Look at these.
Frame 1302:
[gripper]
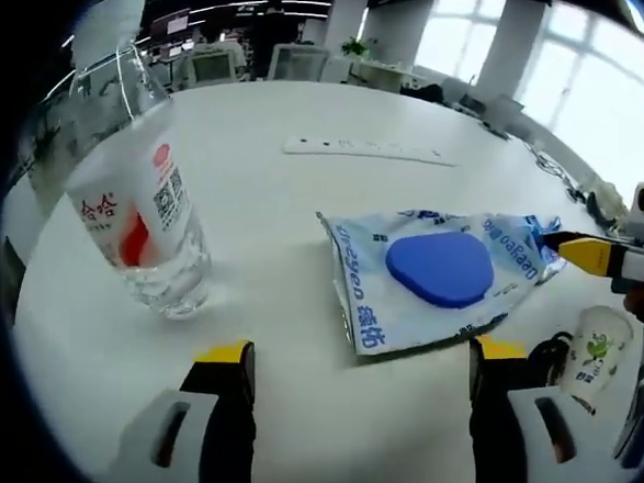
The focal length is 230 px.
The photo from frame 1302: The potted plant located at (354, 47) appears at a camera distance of 2430 millimeters.
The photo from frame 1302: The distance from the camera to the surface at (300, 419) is 100 millimeters.
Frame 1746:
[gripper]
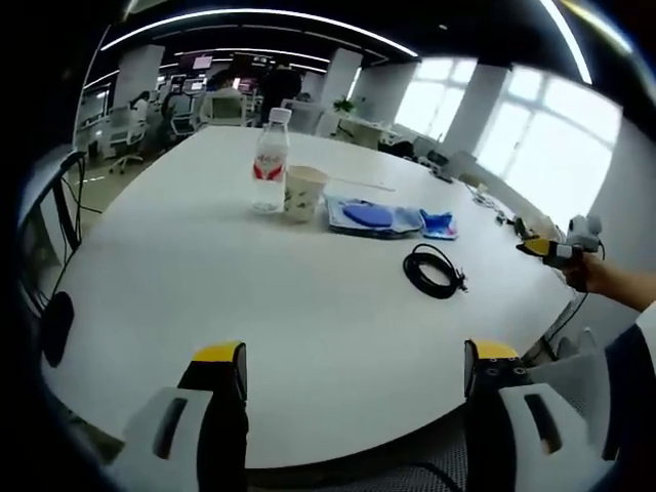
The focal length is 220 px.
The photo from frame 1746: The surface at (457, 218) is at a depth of 669 millimeters.
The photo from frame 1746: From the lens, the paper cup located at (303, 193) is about 326 millimeters away.
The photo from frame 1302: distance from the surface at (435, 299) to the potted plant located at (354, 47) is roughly 3623 millimeters
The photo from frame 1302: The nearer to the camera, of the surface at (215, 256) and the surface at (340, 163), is the surface at (215, 256).
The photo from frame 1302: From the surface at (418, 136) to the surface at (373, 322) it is 412 millimeters.
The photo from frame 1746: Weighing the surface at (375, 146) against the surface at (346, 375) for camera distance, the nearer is the surface at (346, 375).
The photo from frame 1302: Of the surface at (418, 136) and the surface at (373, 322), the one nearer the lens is the surface at (373, 322).
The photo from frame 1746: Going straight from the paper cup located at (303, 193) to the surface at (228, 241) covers 138 millimeters.
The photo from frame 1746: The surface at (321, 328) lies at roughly 223 millimeters from the camera.
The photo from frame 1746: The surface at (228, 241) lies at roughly 275 millimeters from the camera.
